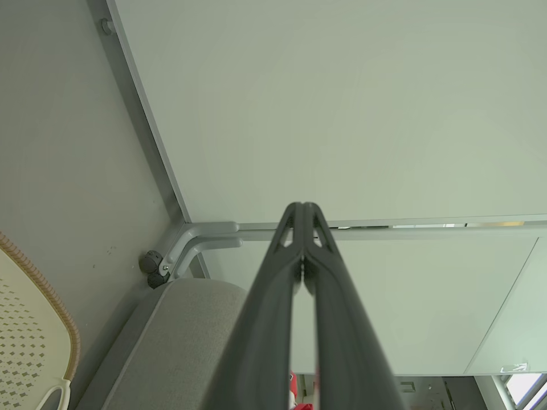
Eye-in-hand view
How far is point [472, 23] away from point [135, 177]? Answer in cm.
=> approx. 90.4 centimeters
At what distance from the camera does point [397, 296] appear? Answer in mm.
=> approx. 1064 millimeters
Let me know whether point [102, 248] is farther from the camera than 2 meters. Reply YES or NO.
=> NO
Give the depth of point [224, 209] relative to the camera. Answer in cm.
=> approx. 91.1 centimeters
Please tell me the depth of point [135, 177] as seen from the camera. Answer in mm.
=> approx. 804 millimeters
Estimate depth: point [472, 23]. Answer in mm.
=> approx. 529 millimeters
